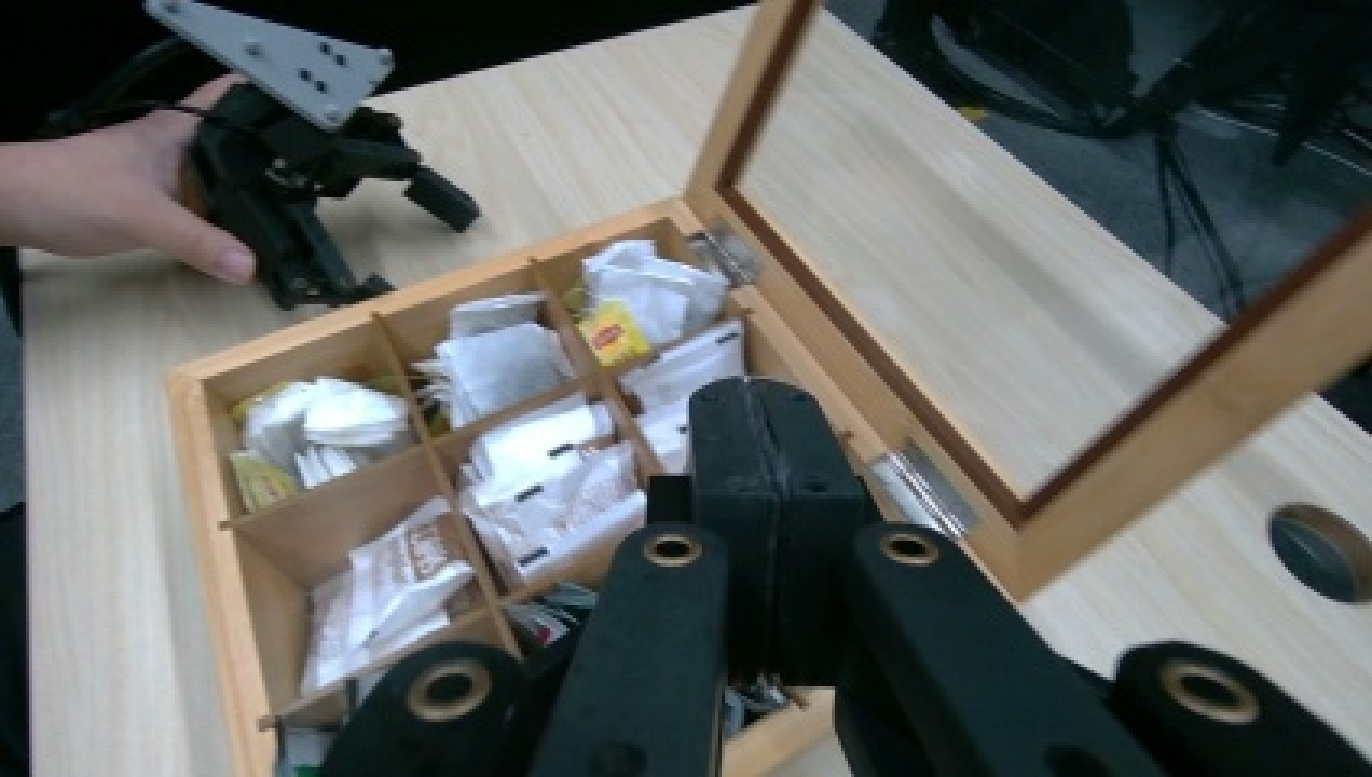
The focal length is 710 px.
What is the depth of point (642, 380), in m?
0.286
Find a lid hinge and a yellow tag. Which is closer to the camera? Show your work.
Lid hinge: pixel (907, 477), depth: about 25.7 cm
Yellow tag: pixel (613, 331), depth: about 30.5 cm
Comparison: 25.7 < 30.5
Answer: lid hinge
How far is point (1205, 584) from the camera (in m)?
0.317
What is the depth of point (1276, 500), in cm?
34.4
